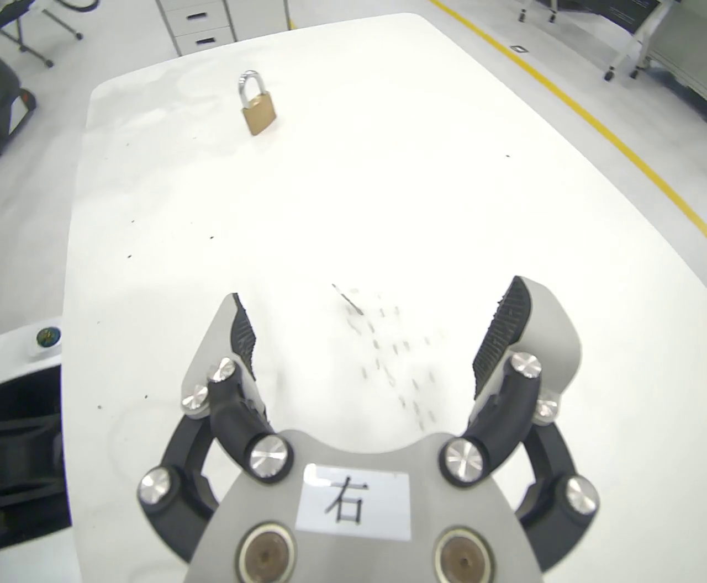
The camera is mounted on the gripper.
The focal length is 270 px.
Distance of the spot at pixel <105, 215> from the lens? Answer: Depth: 273 mm.
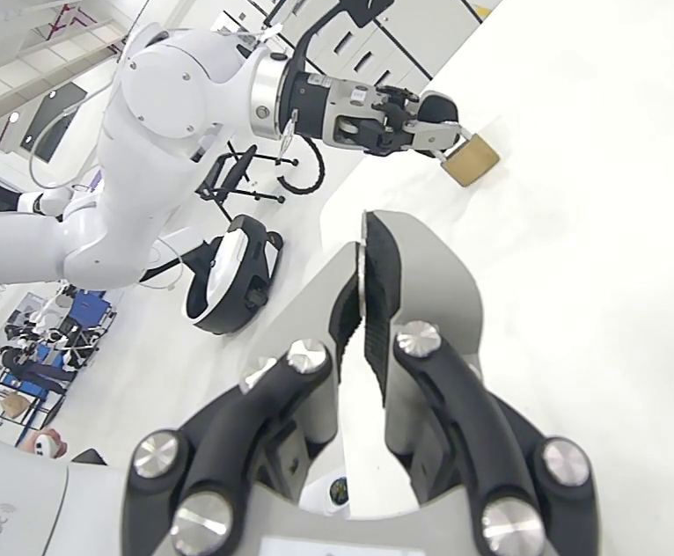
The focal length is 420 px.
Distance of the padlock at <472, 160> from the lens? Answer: Depth: 379 mm.
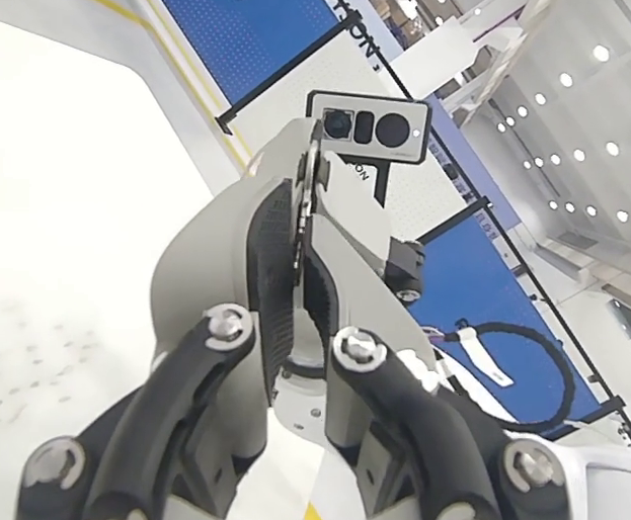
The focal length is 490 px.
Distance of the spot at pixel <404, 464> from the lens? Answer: Depth: 80 mm.
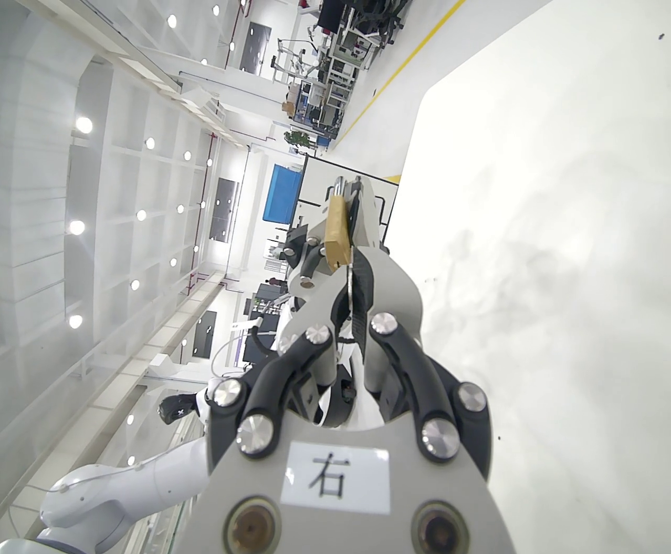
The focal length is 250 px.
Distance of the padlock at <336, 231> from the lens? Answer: Depth: 143 mm.
